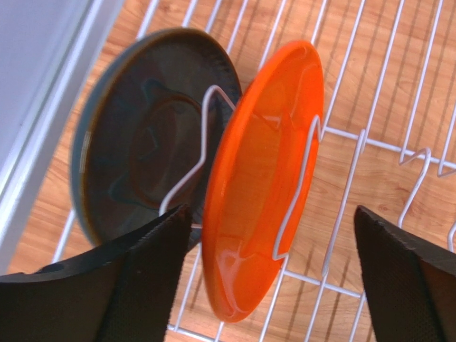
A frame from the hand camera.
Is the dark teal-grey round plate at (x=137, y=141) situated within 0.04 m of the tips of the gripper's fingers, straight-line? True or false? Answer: false
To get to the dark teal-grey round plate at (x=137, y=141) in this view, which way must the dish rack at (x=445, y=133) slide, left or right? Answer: left
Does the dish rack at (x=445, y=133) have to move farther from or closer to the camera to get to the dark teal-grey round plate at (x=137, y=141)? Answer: closer
